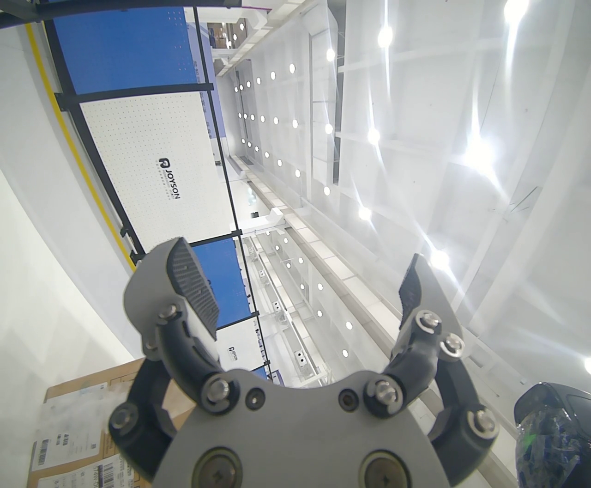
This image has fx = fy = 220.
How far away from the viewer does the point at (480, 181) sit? About 3218 millimetres from the camera.
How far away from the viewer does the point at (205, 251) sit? About 2530 millimetres from the camera.
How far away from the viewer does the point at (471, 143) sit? About 3162 millimetres from the camera.
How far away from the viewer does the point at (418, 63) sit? About 3340 millimetres from the camera.
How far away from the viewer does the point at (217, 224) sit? About 2415 millimetres from the camera.
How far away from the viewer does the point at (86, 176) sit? About 1664 millimetres from the camera.
